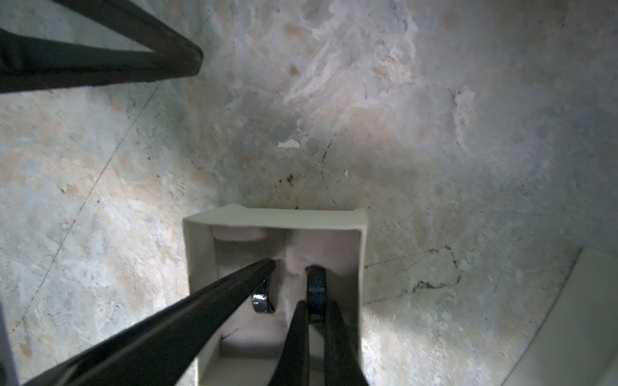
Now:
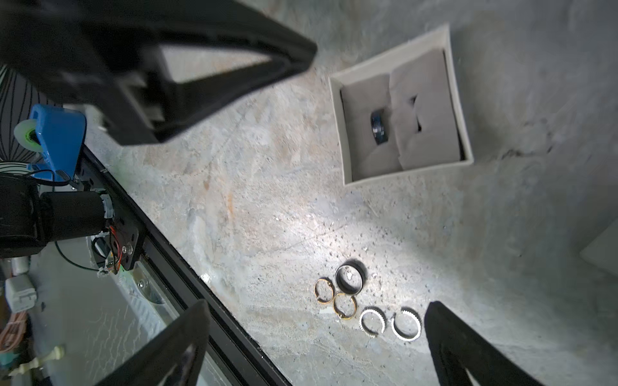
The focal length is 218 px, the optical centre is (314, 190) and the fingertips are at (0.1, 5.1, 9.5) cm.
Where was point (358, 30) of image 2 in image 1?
[208, 123]
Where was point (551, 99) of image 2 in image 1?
[452, 222]
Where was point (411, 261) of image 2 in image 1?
out of view
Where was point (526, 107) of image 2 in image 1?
[428, 232]
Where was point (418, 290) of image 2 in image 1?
out of view
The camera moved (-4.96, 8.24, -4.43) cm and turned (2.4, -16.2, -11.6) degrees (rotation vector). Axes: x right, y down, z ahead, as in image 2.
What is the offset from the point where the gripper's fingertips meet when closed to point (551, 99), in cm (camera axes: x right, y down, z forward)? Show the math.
Match in image 1: (452, 222)
Lens distortion: small
Corrected for the turn = (452, 222) rotated by (-2.4, 16.2, 11.6) degrees = (548, 284)
Shift in y = 284 - 99 = 185 px
Pixels from centre = 284 - 190 = 94 px
Depth = (focal length * move down - pixels from centre * move ahead) / shift = (218 * 8.24 - 94 * (-4.43)) / 185 = (1796.32 - (-416.42)) / 185 = 2212.74 / 185 = 12.0 cm
Right of the camera ≈ 13.2 cm
Down from the camera ≈ -4.7 cm
Offset = (right, down, depth) - fingertips = (13.2, -4.7, 12.0) - (0.1, 5.1, 9.5) = (13.1, -9.8, 2.5) cm
Is that point where the fingertips would close? no
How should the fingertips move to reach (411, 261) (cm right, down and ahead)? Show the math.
Match in image 1: out of view, so can't triangulate
Depth ≈ 15.8 cm
Right of the camera ≈ 7.0 cm
Down from the camera ≈ 4.8 cm
Offset = (right, down, depth) - fingertips = (7.0, 4.8, 15.8) - (0.1, 5.1, 9.5) = (6.9, -0.3, 6.3) cm
Is that point where the fingertips would close? no
